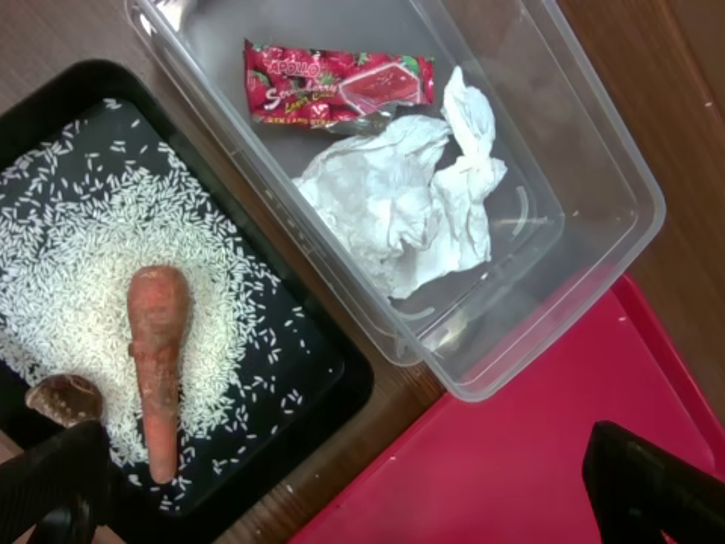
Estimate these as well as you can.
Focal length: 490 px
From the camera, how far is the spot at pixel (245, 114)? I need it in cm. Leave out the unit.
32.5
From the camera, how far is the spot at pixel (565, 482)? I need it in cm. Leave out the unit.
43.0
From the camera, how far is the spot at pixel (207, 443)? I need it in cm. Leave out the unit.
33.7
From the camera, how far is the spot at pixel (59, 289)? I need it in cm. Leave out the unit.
30.2
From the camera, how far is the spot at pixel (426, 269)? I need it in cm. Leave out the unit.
35.9
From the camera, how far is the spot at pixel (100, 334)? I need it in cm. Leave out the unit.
30.8
